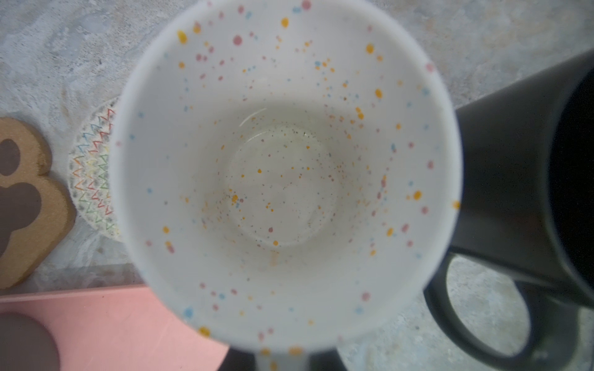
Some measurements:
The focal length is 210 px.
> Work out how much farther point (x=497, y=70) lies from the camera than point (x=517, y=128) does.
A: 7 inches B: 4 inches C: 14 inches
B: 4 inches
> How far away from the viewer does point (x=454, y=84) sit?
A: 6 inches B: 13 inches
A: 6 inches
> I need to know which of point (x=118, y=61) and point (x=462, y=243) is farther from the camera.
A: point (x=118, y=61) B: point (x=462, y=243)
A: point (x=118, y=61)
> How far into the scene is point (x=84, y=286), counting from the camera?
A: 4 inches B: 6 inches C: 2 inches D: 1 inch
B: 6 inches
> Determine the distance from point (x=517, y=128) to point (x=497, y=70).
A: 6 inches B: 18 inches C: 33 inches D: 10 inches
A: 6 inches
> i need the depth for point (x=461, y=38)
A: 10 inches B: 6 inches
B: 6 inches
